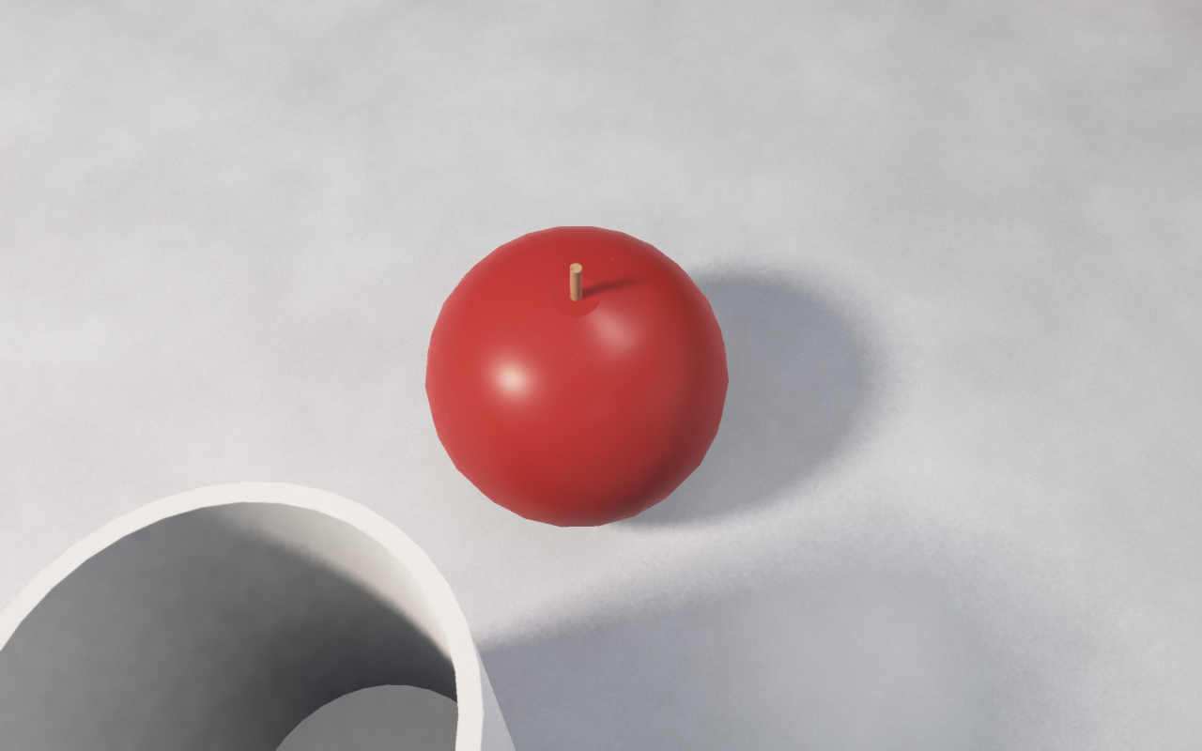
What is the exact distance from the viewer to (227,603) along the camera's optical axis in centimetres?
15.8

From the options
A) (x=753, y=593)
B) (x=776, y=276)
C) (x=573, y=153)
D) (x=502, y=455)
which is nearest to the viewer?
(x=502, y=455)

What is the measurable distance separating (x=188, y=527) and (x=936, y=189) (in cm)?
25.8

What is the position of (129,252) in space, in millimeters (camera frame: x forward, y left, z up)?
(294, 146, 38)

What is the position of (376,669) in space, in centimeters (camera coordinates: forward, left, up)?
(21.3, 5.0, -6.6)

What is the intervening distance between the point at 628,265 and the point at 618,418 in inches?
1.40

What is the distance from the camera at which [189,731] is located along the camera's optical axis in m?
0.17

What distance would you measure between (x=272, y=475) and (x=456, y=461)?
6.6 cm

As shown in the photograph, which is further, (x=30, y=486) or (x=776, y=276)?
(x=776, y=276)

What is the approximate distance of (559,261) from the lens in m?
0.21

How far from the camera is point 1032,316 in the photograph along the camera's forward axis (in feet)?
0.94

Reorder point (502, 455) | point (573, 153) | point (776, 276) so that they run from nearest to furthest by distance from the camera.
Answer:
point (502, 455), point (776, 276), point (573, 153)

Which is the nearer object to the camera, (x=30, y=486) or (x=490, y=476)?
(x=490, y=476)

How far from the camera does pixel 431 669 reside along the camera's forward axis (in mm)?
201

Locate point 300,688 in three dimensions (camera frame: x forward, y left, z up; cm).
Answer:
(20.6, 6.5, -6.8)

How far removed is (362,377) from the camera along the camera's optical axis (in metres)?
0.27

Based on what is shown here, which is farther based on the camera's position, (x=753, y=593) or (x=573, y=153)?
(x=573, y=153)

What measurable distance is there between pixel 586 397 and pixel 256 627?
7.7 centimetres

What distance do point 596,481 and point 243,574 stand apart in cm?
7.8

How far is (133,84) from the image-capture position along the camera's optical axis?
0.33m

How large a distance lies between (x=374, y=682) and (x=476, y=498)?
54 millimetres

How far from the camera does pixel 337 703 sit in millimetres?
223

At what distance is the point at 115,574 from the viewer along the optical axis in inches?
5.21
